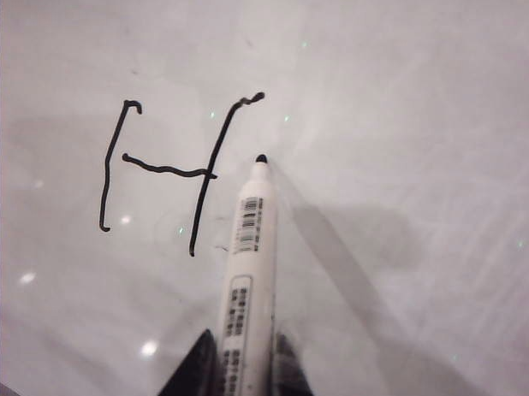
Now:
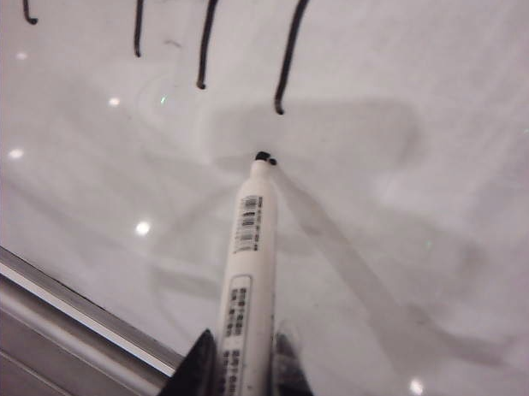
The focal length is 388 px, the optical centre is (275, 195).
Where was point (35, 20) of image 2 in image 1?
[108, 229]
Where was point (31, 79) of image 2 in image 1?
[97, 271]
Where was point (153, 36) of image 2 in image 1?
[205, 242]
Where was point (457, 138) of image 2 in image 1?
[458, 320]
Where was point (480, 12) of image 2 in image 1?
[457, 234]
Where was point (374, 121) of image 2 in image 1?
[388, 307]
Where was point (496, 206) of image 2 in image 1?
[502, 375]
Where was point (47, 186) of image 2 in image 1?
[97, 356]
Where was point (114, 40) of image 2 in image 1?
[172, 244]
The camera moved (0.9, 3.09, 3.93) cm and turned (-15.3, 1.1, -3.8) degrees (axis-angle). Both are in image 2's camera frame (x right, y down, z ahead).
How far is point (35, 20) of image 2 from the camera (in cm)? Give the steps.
In image 1: (108, 229)
Lens distortion: small
Corrected for the turn = (108, 229) rotated by (15.3, -1.1, 3.8) degrees = (98, 113)
Parallax in y = 113 - 20 = 93 px
Pixels from centre = 113 - 195 = -82 px
Depth = (focal length × move down - pixels from centre × move ahead) / parallax = (388 × 3.09 - (-82) × 3.93) / 93 = (1198.92 - (-322.26)) / 93 = 1521.18 / 93 = 16.4 cm
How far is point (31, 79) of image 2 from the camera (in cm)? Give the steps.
In image 1: (97, 271)
Lens distortion: small
Corrected for the turn = (97, 271) rotated by (15.3, -1.1, 3.8) degrees = (89, 155)
Parallax in y = 155 - 79 = 76 px
Pixels from centre = 155 - 195 = -40 px
Depth = (focal length × move down - pixels from centre × move ahead) / parallax = (388 × 3.09 - (-40) × 3.93) / 76 = (1198.92 - (-157.2)) / 76 = 1356.12 / 76 = 17.8 cm
